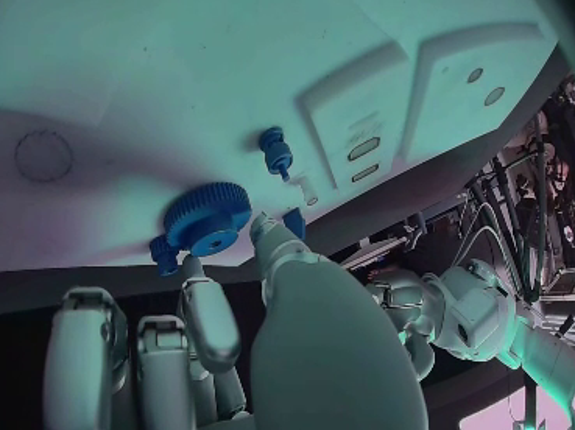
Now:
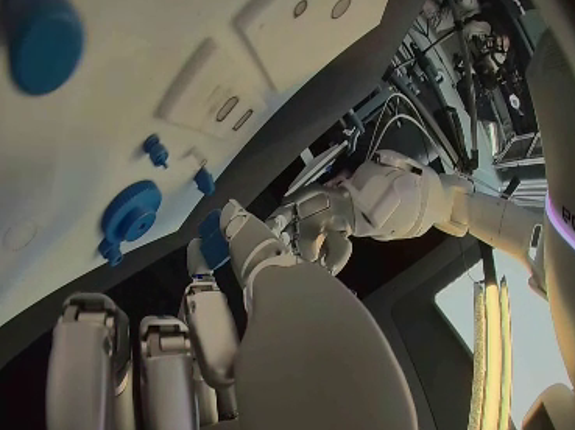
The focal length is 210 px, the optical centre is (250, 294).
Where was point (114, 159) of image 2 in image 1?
[219, 129]
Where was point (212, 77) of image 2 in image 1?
[378, 95]
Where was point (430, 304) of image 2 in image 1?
[453, 428]
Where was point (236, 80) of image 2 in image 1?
[390, 117]
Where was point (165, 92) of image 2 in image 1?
[322, 77]
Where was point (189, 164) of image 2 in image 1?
[292, 195]
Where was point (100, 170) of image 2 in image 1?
[194, 132]
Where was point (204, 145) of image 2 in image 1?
[315, 182]
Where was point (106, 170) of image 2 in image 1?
[202, 139]
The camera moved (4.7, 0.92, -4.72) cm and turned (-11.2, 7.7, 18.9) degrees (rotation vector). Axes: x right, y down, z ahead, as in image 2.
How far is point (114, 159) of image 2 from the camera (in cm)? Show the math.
Same point in image 1: (219, 129)
Lens distortion: too large to triangulate
Depth by eye ≈ 11.2 cm
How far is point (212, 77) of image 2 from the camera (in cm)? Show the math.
Same point in image 1: (378, 95)
Lens distortion: too large to triangulate
Depth by eye ≈ 10.8 cm
